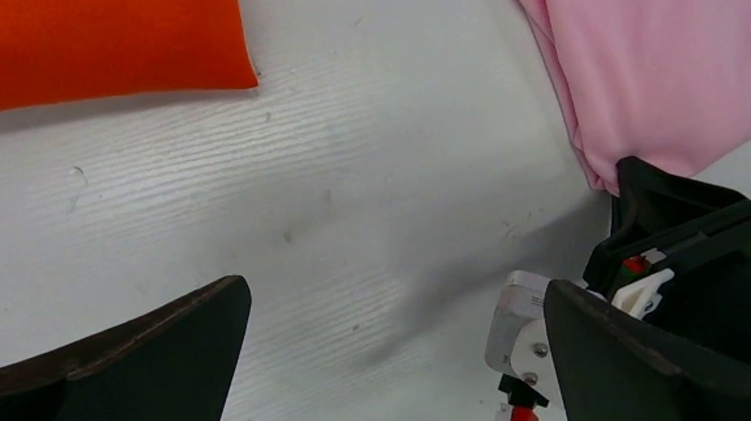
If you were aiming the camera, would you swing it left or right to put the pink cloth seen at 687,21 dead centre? right
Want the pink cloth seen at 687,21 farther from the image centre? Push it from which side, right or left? left
